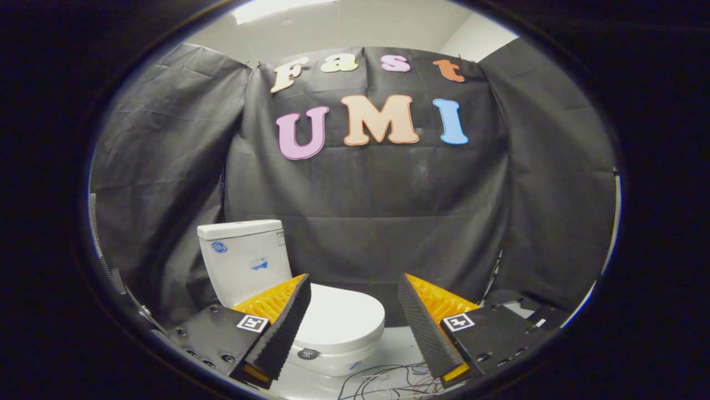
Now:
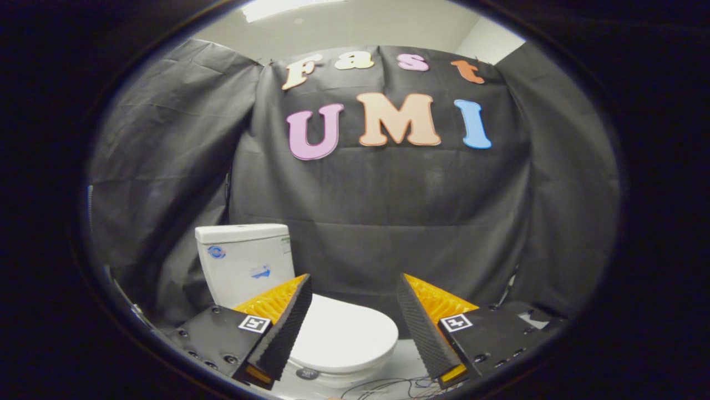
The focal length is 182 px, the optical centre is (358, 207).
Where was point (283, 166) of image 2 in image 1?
[274, 166]
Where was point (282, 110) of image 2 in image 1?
[270, 112]
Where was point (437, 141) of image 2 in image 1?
[415, 139]
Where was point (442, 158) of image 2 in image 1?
[421, 154]
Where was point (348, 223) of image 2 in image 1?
[336, 216]
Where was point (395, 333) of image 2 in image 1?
[382, 312]
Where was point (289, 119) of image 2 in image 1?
[278, 121]
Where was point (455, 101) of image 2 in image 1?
[434, 100]
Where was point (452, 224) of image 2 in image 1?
[432, 215]
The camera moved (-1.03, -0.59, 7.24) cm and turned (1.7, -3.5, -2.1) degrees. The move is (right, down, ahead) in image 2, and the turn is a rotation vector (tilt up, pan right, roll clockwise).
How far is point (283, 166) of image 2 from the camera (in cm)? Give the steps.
In image 1: (274, 166)
Lens distortion: too large to triangulate
Depth ~ 80.4 cm
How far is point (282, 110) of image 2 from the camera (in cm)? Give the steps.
In image 1: (270, 112)
Lens distortion: too large to triangulate
Depth ~ 79.5 cm
